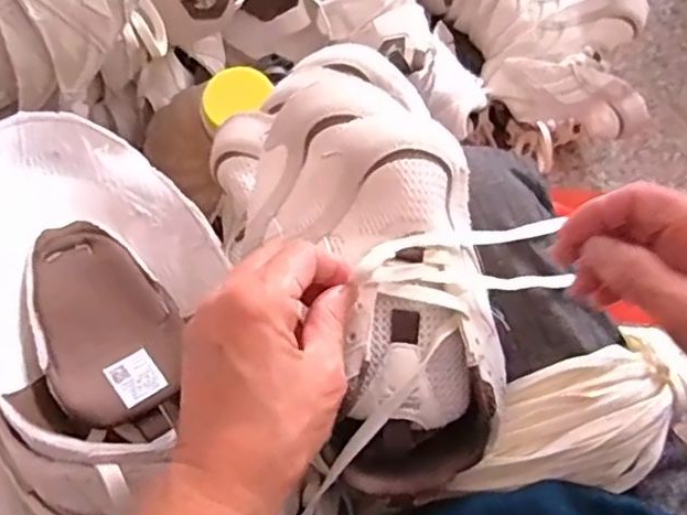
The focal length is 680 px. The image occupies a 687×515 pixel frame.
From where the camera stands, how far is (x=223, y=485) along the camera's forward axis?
257 mm

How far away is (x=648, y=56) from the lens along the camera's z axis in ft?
3.129

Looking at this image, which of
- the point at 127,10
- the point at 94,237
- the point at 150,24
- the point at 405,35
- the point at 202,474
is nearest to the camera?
the point at 202,474

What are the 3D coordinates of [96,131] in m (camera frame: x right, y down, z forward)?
(-0.146, -0.074, 0.400)

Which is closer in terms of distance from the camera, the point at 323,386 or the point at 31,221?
the point at 323,386

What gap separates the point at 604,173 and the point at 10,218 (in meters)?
0.778

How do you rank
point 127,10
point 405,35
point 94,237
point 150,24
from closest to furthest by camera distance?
point 94,237 < point 127,10 < point 150,24 < point 405,35

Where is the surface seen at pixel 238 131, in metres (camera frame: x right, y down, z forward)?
(-0.071, -0.086, 0.463)

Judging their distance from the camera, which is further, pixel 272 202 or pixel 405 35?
pixel 405 35

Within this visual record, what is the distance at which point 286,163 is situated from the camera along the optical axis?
42.0 cm

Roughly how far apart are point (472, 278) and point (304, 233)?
99 mm

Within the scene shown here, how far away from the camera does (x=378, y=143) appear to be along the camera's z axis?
0.368 meters

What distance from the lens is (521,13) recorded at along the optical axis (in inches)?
33.19

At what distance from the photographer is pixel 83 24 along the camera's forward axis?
464mm

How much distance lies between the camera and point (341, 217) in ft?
1.263

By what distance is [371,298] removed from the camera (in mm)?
357

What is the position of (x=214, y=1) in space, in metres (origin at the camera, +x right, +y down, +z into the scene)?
(-0.109, -0.216, 0.573)

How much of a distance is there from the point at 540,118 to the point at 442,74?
13.2 cm

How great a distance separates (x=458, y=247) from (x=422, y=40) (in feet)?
1.648

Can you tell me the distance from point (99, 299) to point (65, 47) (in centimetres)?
19.1

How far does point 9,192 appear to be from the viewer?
366 mm

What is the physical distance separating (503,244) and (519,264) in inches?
0.63

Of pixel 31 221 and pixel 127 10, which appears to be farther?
pixel 127 10
